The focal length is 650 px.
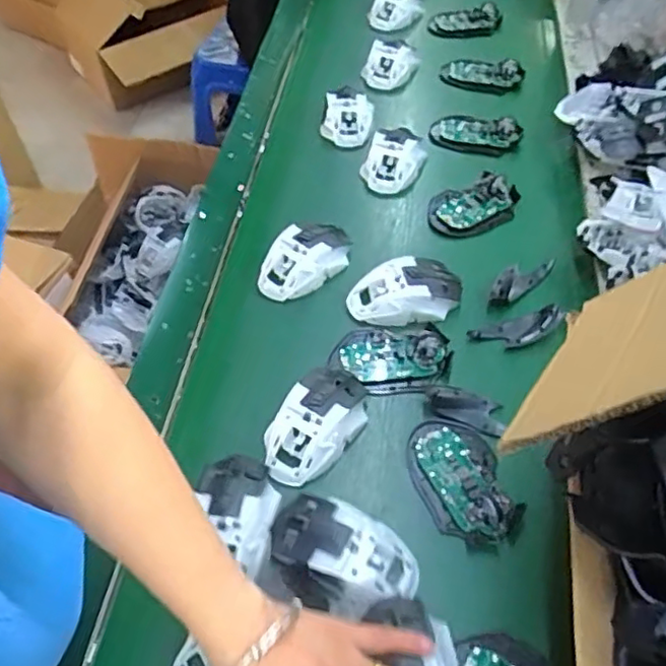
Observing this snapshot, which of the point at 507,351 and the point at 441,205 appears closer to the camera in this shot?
the point at 507,351

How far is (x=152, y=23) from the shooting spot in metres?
1.92

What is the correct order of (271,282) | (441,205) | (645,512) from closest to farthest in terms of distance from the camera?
(645,512) < (271,282) < (441,205)

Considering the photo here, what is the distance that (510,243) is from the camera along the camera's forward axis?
0.72 meters

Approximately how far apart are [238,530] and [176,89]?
1689mm

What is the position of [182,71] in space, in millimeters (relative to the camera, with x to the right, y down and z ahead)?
(-435, -755, 1872)

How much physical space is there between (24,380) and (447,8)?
0.91 meters

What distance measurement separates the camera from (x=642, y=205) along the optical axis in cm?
69.1

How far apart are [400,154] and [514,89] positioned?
0.818 feet

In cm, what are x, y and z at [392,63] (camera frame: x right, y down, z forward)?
(8.2, -37.1, 88.8)

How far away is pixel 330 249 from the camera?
2.221 ft

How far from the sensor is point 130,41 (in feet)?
6.11

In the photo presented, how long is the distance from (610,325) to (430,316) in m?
0.22

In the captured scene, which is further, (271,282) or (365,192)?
(365,192)

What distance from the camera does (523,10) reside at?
1.00 meters

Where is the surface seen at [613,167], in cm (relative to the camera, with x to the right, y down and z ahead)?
(33.6, -19.8, 76.8)

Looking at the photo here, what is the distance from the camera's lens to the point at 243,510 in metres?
0.50

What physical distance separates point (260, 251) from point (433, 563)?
0.39 meters

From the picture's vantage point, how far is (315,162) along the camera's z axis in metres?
0.83

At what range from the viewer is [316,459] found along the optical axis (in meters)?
0.54

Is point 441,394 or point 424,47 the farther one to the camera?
point 424,47

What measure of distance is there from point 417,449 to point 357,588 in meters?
0.13

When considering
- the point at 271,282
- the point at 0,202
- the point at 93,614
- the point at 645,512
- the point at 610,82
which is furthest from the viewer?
the point at 610,82
